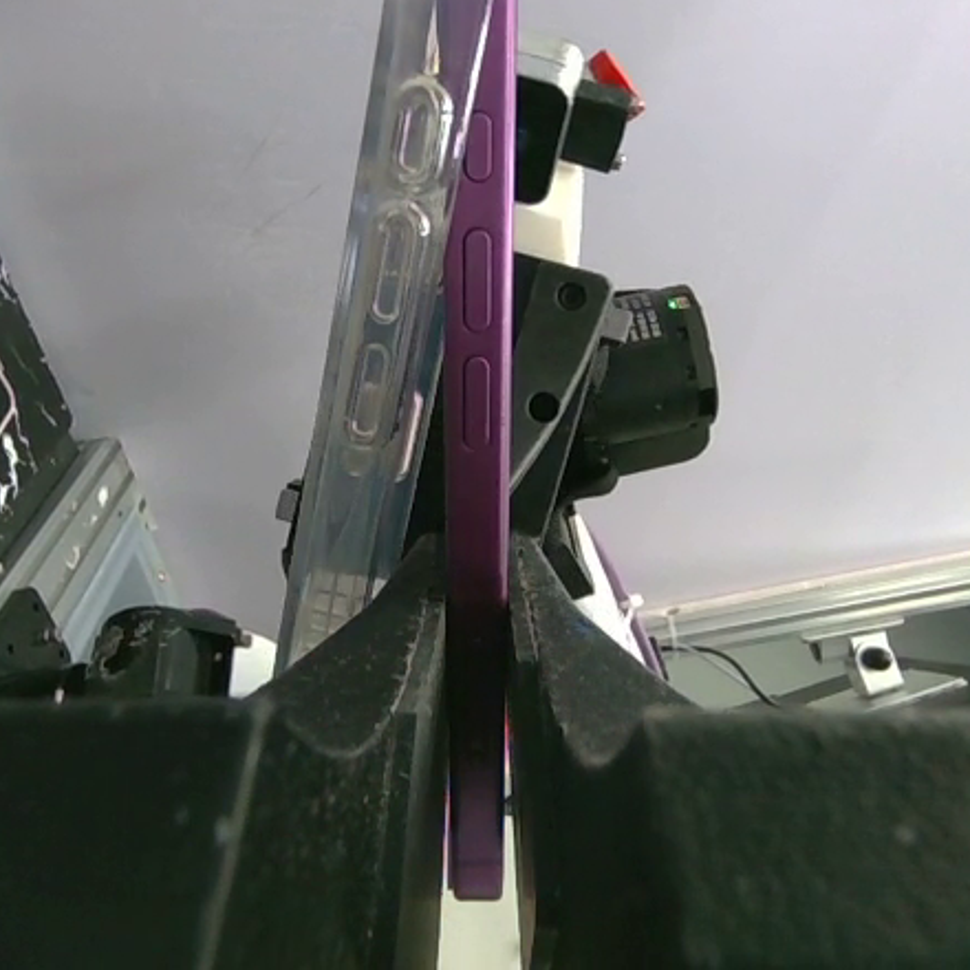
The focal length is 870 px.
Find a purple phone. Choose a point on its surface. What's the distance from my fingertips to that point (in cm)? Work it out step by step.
Where the fingertips would meet: at (477, 553), depth: about 14.9 cm
Purple phone: at (483, 241), depth: about 11.1 cm
Forward = object depth - fingertip depth = 11.1 - 14.9 = -3.8 cm
Right of the fingertips: about 0.1 cm
Down from the fingertips: about -4.5 cm
Distance = sqrt(forward^2 + right^2 + down^2) = sqrt((-3.8)^2 + 0.1^2 + (-4.5)^2) = 5.9 cm
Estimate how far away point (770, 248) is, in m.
0.66
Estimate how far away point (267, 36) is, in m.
0.57
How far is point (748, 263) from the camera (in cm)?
66.7
